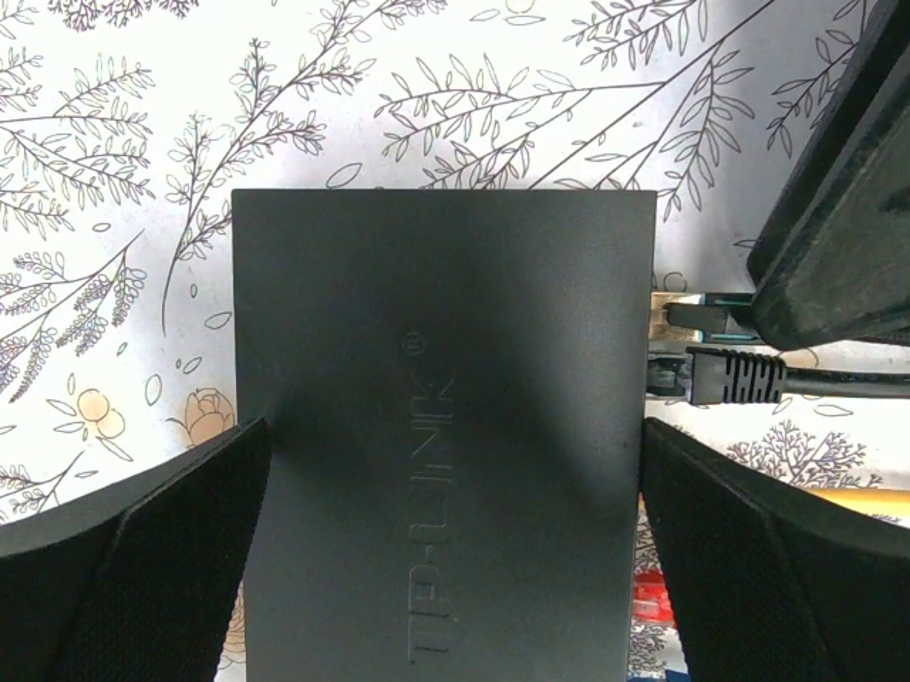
What's the lateral misalignment of the switch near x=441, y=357 relative to the jaws, in mm?
For the switch: 3 mm to the left.
What's the lateral misalignment of the black ribbed plug relative to the jaws, in mm?
For the black ribbed plug: 65 mm to the right.
What advance is still needed to bring the fingertips level with the black ribbed plug, in mm?
Roughly 6 mm ahead of the tips.
What is the projected distance from the fingertips to the switch along the approach direction, in mm?
Looks like 9 mm.
